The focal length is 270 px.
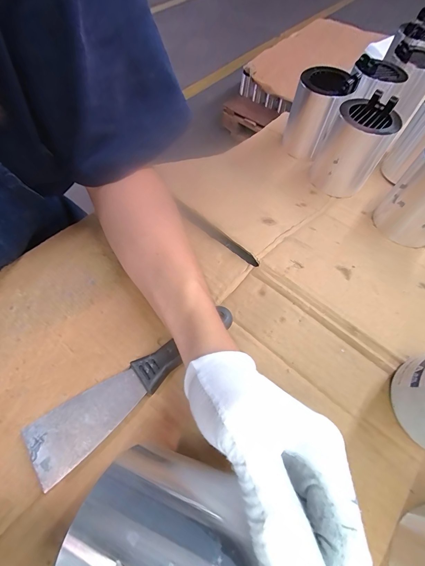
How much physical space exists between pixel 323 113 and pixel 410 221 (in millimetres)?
218

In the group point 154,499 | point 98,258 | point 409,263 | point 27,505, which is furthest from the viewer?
point 409,263

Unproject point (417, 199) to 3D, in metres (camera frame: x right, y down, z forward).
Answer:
(0.268, -0.110, 0.351)

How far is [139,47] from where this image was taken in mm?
215

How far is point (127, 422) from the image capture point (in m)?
0.22

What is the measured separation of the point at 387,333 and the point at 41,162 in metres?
0.36

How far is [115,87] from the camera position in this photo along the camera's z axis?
217mm

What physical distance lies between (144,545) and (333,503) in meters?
0.10

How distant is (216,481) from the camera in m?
0.14

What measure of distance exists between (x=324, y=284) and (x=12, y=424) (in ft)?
1.01

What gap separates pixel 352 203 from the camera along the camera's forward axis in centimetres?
44.9

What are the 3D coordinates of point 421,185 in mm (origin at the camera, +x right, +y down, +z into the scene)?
(265, -123, 341)

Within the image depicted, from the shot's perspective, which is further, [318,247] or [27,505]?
[318,247]

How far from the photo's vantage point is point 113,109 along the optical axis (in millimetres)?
224

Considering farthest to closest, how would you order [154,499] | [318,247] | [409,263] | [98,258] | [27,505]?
[409,263] → [318,247] → [98,258] → [27,505] → [154,499]

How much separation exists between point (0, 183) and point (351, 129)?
1.492ft

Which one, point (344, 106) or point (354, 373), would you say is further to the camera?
point (344, 106)

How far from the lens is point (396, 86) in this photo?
16.75 inches

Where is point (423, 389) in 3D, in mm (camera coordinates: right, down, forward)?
(151, 77, 192)

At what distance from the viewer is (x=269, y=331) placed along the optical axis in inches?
10.26

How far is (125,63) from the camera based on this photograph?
0.21m

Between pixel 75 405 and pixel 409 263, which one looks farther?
pixel 409 263

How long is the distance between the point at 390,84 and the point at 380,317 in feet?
1.31
